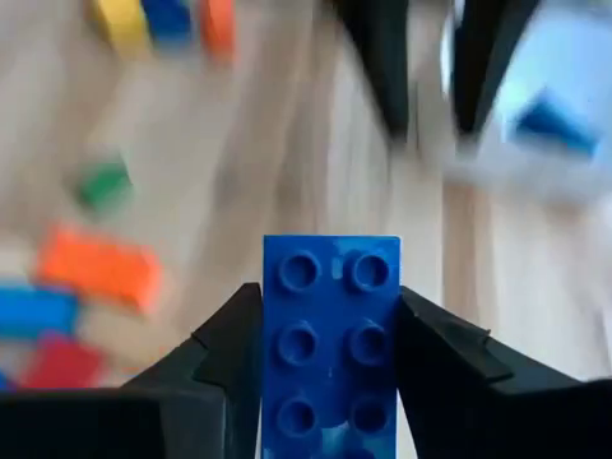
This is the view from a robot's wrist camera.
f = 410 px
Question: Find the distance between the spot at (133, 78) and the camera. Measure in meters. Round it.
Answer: Maybe 0.32 m.

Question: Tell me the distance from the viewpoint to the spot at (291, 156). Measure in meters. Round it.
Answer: About 0.32 m.

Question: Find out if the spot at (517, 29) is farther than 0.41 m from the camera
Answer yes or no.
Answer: no

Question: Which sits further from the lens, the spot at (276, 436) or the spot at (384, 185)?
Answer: I'd go with the spot at (384, 185).

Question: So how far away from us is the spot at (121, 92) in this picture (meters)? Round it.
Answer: About 0.31 m from the camera.

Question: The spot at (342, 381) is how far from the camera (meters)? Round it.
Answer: 0.09 m, roughly.

